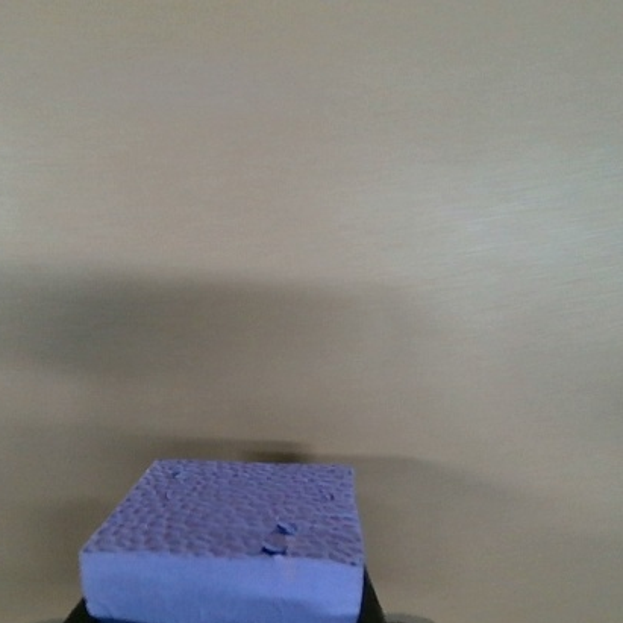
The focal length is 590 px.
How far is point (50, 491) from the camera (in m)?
0.22
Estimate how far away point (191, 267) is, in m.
0.20
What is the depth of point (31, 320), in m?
0.21
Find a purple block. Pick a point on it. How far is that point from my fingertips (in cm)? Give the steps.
Where the fingertips would meet: pixel (236, 579), depth ≈ 16.4 cm
Purple block: pixel (222, 575), depth ≈ 11.1 cm
Forward = object depth - fingertip depth = 11.1 - 16.4 = -5.3 cm
Right of the fingertips ≈ 0.1 cm
Down from the fingertips ≈ -2.0 cm
Distance = √(forward² + right² + down²) = √((-5.3)² + 0.1² + (-2.0)²) = 5.7 cm
